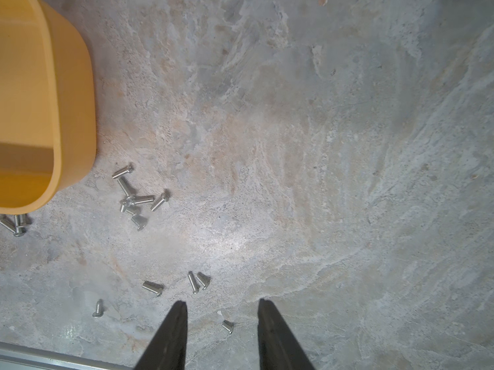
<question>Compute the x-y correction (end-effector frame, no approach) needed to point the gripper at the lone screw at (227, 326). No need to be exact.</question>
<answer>Right: 0 centimetres, then down: 17 centimetres</answer>
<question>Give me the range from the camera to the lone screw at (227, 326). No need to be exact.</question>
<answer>About 26 centimetres</answer>
